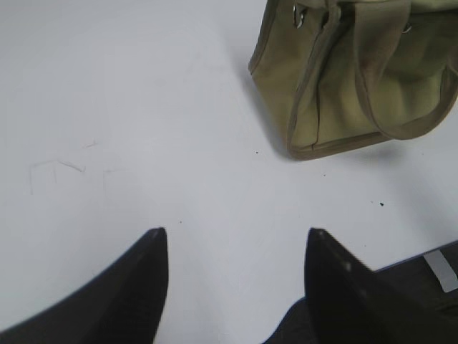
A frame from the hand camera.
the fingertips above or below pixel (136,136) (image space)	below
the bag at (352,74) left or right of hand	right
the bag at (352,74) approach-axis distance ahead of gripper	25.3 cm
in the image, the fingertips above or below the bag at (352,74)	below
